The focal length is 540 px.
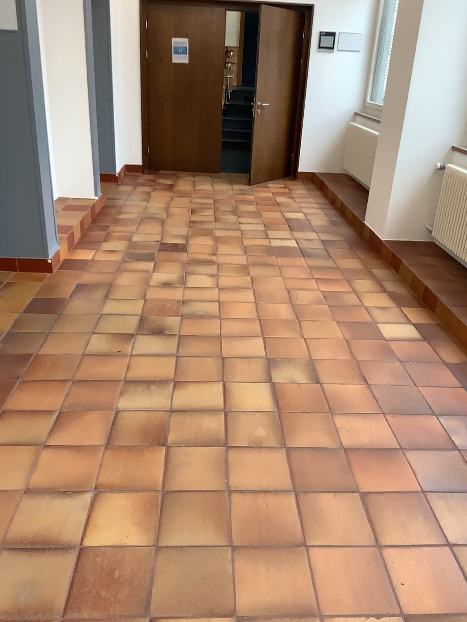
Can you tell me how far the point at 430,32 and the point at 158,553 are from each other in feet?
13.3

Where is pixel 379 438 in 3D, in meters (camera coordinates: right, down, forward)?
(0.64, 0.56, 2.38)

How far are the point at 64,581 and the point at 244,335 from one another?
181 centimetres

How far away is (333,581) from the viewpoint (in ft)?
5.60

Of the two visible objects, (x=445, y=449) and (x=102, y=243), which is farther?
(x=102, y=243)

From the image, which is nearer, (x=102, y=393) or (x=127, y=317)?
(x=102, y=393)

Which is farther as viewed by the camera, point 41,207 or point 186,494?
point 41,207

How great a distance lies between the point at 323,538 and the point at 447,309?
2127mm

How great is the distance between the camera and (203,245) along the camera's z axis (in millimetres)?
4675

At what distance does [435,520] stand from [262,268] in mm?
2585

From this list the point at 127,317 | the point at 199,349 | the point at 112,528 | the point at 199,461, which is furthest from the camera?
the point at 127,317

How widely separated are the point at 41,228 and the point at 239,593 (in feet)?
9.88

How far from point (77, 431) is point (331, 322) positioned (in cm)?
177

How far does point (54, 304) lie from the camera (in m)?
3.45

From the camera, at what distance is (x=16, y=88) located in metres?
3.50

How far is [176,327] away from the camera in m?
3.26

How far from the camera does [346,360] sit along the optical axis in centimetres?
301

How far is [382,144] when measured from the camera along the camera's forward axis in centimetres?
462

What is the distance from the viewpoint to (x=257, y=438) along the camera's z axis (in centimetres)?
233

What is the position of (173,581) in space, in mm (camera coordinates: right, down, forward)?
(-185, 832, 1676)

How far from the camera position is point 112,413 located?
2436 millimetres

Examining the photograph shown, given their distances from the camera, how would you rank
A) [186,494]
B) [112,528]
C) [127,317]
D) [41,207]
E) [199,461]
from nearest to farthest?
1. [112,528]
2. [186,494]
3. [199,461]
4. [127,317]
5. [41,207]

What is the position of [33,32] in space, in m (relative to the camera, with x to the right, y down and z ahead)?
(-1.27, -1.77, 3.42)
